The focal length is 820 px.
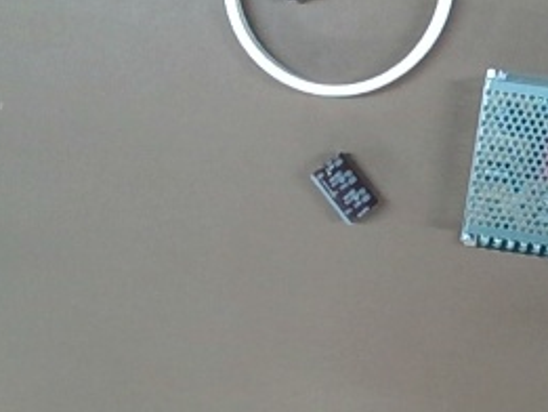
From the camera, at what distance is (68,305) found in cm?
68.2

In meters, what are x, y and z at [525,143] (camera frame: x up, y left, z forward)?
(0.043, -0.173, 0.542)

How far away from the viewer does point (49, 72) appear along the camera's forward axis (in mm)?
648

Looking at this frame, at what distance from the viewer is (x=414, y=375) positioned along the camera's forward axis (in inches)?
24.76

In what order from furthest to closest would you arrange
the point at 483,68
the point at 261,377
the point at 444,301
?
the point at 261,377 → the point at 444,301 → the point at 483,68

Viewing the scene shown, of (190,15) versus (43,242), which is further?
(43,242)

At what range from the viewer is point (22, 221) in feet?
2.220

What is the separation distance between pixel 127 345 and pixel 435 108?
1.019 feet

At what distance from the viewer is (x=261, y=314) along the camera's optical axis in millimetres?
647

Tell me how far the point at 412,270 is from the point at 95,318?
258 millimetres

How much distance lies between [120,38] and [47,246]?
0.576 ft

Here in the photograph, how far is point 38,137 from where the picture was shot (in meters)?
0.660

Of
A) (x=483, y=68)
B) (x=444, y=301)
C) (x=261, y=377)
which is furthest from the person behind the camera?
(x=261, y=377)

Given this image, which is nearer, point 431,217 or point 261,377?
point 431,217

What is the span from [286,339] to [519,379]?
0.605 feet

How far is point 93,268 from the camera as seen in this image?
671mm

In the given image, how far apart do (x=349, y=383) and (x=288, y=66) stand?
0.822ft

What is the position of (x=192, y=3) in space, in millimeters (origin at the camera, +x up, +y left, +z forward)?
(149, 59, 614)

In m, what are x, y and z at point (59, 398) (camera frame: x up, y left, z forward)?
(-0.158, 0.173, 0.699)

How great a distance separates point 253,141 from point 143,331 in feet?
0.585

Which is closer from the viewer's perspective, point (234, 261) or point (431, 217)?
point (431, 217)

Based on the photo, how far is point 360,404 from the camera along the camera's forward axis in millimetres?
643

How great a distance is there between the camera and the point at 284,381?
2.145 ft
